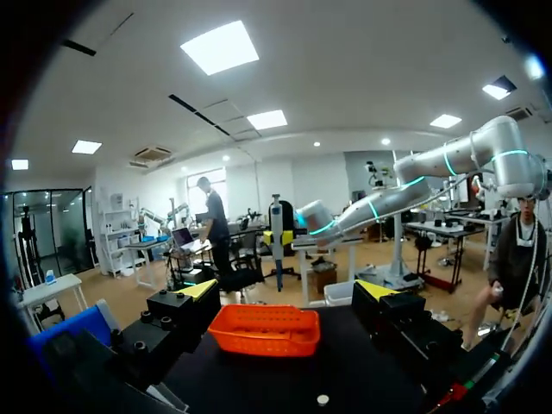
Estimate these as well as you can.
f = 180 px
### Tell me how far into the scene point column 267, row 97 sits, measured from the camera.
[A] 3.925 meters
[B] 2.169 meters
B

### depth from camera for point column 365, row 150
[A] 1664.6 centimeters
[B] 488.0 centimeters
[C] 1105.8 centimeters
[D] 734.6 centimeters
B

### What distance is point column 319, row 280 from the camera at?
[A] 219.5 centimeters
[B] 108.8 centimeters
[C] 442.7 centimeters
A

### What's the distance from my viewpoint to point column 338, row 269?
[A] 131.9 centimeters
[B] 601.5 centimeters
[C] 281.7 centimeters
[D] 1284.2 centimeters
C

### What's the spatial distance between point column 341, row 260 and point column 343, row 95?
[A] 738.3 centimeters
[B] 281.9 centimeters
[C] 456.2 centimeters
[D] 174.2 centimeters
B

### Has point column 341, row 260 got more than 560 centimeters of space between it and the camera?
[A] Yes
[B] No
B

